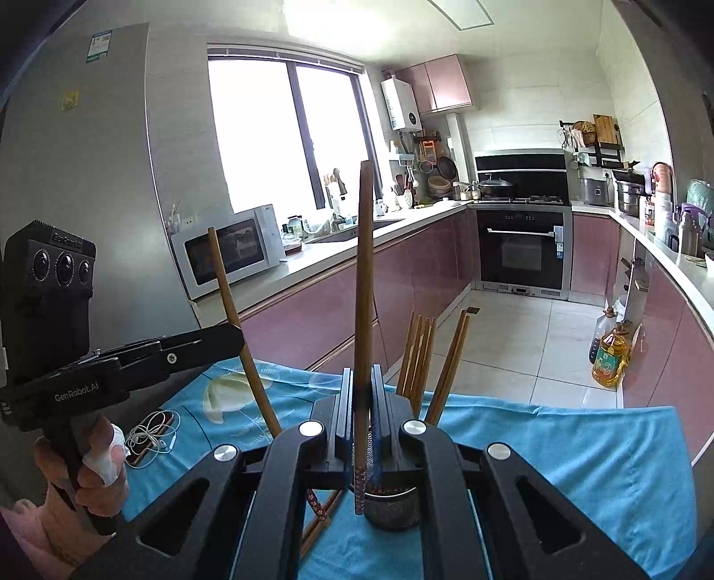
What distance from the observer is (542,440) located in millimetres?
263

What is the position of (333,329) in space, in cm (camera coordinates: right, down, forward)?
(-10.2, 8.7, 110.7)

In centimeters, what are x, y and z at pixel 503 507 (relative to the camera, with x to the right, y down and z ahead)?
(3.5, 4.8, 4.6)

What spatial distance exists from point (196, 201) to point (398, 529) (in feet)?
4.638

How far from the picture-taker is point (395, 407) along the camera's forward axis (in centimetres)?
9.3

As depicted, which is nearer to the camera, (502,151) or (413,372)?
(413,372)

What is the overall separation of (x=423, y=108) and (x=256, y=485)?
2.945m

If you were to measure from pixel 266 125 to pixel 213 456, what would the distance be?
74.01 inches

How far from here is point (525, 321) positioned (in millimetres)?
1745

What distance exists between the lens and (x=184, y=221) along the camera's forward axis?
3.462ft

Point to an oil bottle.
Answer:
[608,357]

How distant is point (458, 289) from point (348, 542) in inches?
83.89

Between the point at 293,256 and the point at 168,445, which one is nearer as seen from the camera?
the point at 168,445

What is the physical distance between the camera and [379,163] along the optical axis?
7.297 feet

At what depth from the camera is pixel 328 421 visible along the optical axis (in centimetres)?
8.7

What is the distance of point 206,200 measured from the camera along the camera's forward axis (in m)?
1.129

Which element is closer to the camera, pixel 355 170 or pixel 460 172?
pixel 355 170

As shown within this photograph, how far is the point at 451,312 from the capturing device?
81.86 inches
